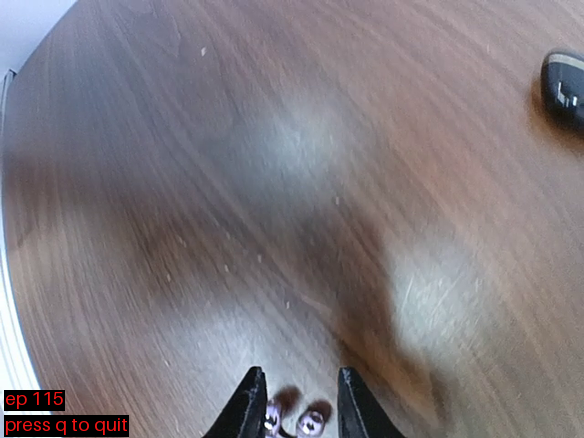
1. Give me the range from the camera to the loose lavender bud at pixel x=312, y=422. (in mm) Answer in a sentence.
It's about 122 millimetres away.
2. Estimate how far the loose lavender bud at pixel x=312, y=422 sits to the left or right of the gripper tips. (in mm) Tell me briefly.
6 millimetres to the right, approximately.
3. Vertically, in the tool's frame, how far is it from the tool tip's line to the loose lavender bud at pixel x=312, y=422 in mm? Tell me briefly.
About 49 millimetres down.
